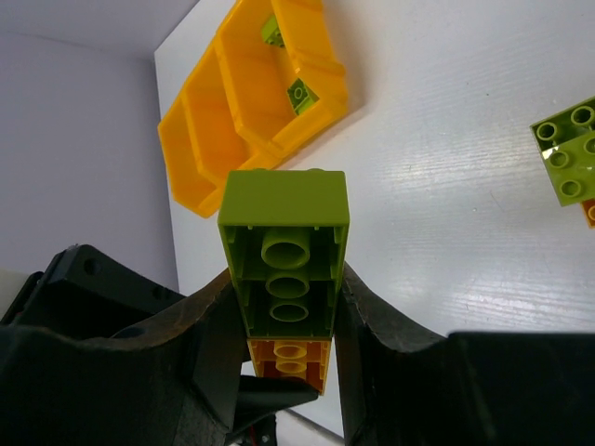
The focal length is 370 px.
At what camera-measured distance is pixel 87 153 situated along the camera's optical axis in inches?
30.64

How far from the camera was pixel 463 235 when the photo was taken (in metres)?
0.33

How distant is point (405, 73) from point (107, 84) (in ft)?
2.39

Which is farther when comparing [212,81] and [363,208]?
[212,81]

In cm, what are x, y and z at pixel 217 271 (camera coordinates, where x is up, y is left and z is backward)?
(-9.6, 16.6, -69.3)

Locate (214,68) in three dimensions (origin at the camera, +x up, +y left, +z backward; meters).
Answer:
(0.215, 0.127, -0.511)

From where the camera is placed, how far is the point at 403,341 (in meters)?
0.07

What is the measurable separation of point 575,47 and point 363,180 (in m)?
0.21

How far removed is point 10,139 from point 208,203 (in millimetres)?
438

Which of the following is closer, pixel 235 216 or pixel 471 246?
pixel 235 216

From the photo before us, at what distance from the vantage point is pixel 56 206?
2.417 feet

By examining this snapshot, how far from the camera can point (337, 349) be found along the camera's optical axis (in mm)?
123

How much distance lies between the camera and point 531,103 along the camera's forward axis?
0.28 m

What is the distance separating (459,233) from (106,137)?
30.56 inches

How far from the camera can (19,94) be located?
0.71 m

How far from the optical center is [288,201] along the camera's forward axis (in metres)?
0.10

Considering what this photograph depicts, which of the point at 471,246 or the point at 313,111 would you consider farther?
the point at 313,111

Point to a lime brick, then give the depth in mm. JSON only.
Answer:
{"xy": [284, 200], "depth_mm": 97}
